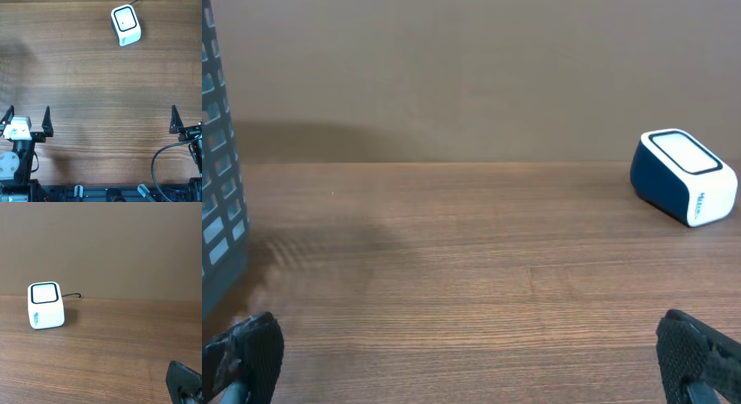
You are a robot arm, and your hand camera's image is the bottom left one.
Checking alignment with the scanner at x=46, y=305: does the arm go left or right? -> left
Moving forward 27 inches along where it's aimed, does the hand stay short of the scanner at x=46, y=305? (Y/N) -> N
